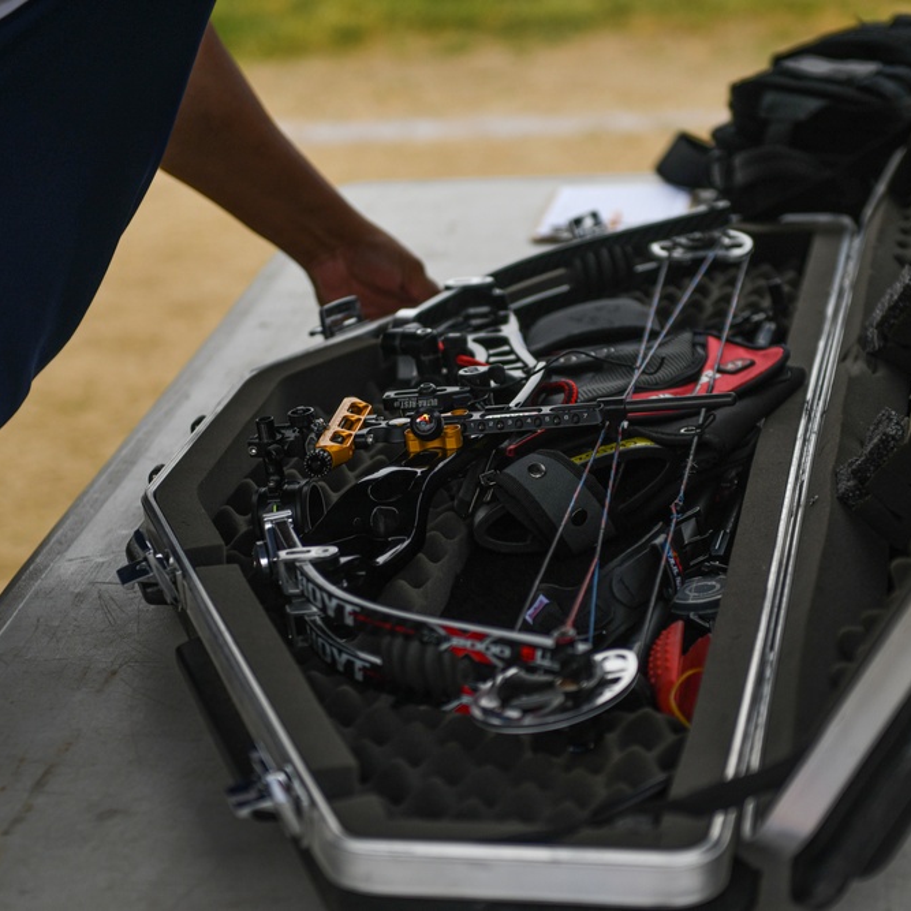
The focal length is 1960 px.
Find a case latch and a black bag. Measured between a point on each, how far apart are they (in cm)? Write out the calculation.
Case latch: pixel (269, 796), depth ≈ 145.9 cm
Black bag: pixel (816, 122), depth ≈ 236.9 cm
Offset across the image ≈ 88.9 cm
Depth offset = 236.9 - 145.9 = 91.0 cm
Straight-line distance = √(offset across the image² + depth offset²) = √(88.9² + 91.0²) = 127.2 cm
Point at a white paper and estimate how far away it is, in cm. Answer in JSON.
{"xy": [611, 206], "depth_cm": 262.1}
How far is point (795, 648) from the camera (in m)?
1.522
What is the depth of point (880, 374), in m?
1.868
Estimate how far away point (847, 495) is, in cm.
167.4
